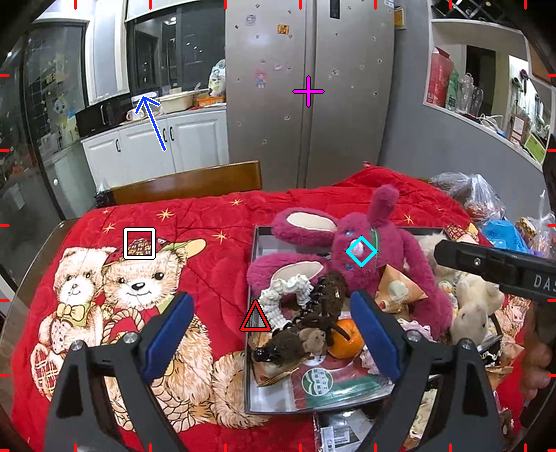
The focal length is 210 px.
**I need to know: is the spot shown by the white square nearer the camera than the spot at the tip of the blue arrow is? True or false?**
true

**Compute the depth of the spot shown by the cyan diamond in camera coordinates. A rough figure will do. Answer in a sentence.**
The distance from the camera to the spot shown by the cyan diamond is 20 centimeters.

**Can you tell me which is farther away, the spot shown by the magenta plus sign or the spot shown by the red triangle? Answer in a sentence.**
As for the spot shown by the magenta plus sign and the spot shown by the red triangle, the farther away is the spot shown by the magenta plus sign.

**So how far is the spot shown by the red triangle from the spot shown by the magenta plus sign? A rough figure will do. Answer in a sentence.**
The spot shown by the red triangle and the spot shown by the magenta plus sign are 106 centimeters apart.

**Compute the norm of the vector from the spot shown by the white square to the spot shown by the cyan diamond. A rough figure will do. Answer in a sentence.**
The spot shown by the white square and the spot shown by the cyan diamond sit about 31 centimeters from each other.

